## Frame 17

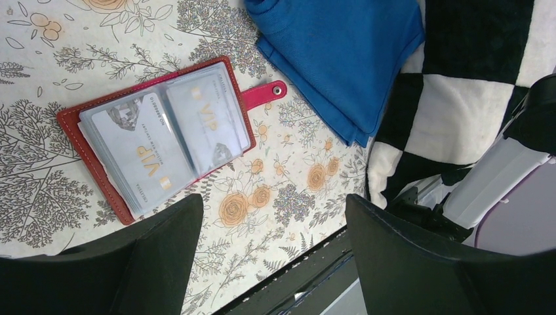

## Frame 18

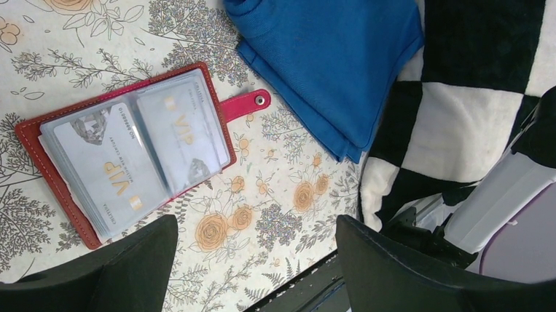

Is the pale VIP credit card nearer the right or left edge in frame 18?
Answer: left
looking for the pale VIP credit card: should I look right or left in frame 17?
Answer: left
